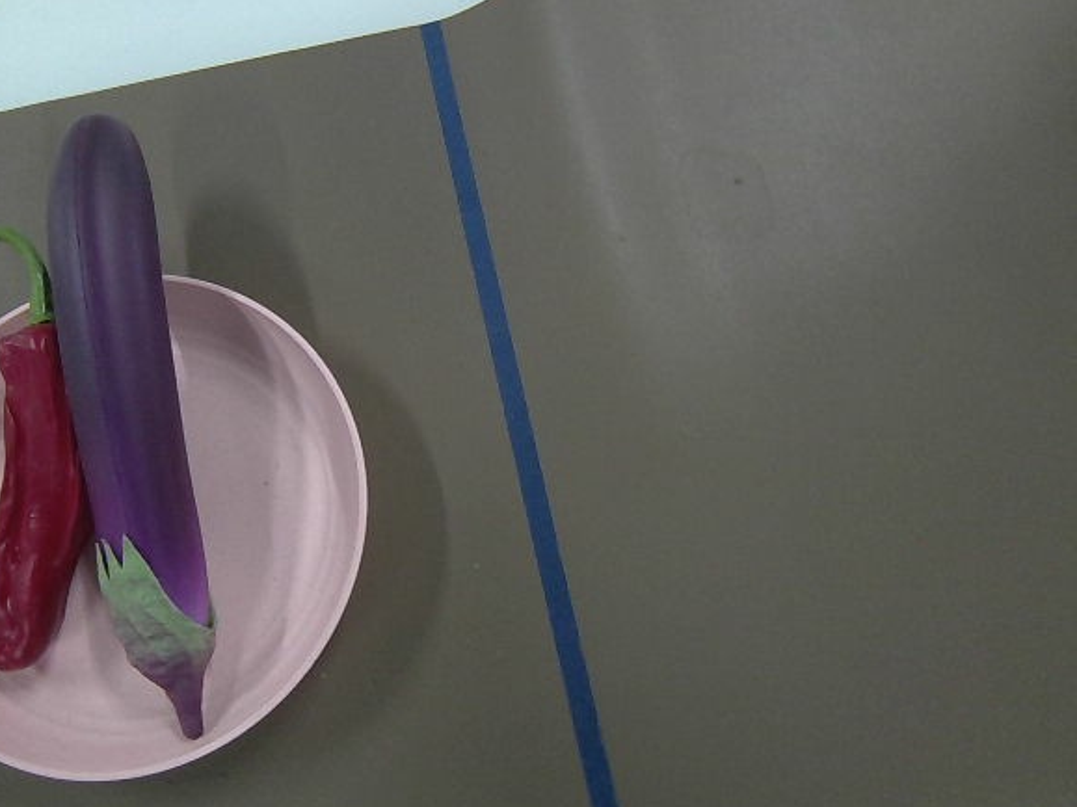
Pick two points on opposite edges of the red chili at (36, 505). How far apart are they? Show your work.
Real size ~ 16.6 cm
Edges: (36, 253), (36, 659)
Size in pixels = 659 - 253 = 406 px
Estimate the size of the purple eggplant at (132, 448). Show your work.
Real size ~ 23.4 cm
Edges: (84, 118), (168, 696)
Size in pixels = sqrt((168 - 84)**2 + (696 - 118)**2) = 584 px
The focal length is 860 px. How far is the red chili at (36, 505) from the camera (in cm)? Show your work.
Distance = focal length * real size / size in pixels = 860 * 16.6 / 406 = 35.2 cm
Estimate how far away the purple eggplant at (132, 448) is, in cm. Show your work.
Distance = focal length * real size / size in pixels = 860 * 23.4 / 584 = 34.5 cm
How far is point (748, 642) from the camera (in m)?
0.343
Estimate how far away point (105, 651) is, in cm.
35.1
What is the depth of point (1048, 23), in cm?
40.0
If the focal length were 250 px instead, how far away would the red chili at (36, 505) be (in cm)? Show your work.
Distance = focal length * real size / size in pixels = 250 * 16.6 / 406 = 10.2 cm
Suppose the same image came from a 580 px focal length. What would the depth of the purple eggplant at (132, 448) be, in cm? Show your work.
Distance = focal length * real size / size in pixels = 580 * 23.4 / 584 = 23.2 cm
